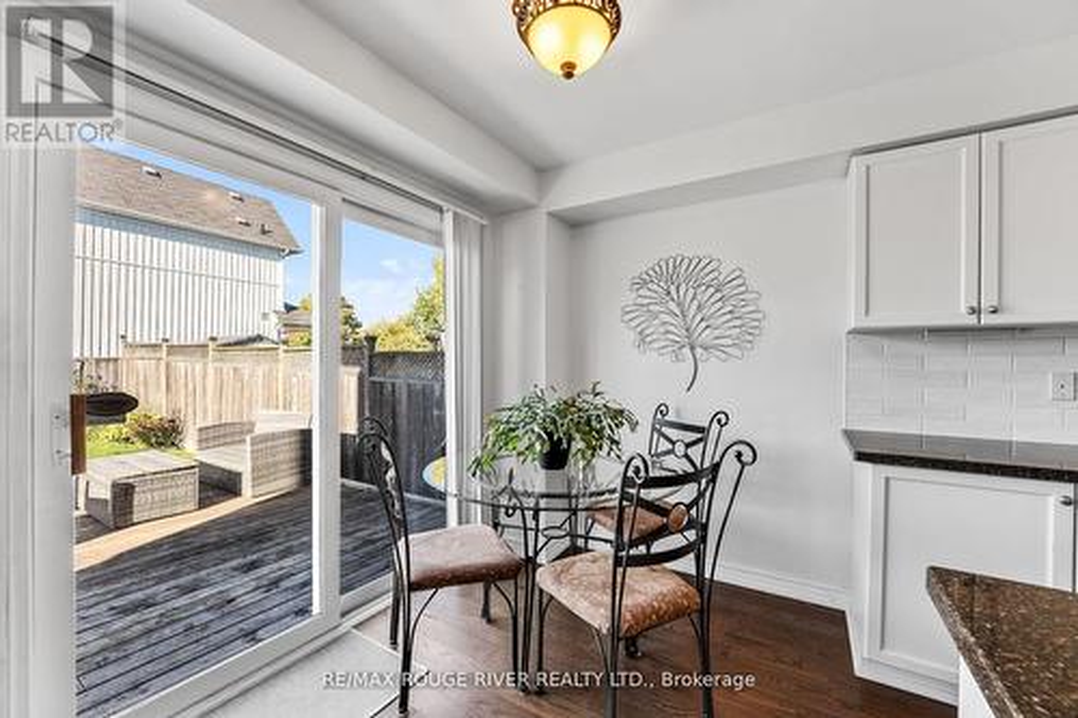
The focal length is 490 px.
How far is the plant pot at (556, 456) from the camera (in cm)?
208.8
